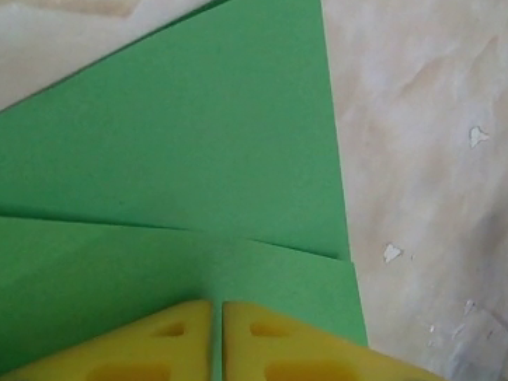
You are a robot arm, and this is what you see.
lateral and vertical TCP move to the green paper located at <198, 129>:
Left 3 mm, then up 34 mm.
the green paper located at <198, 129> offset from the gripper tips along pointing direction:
7 mm.
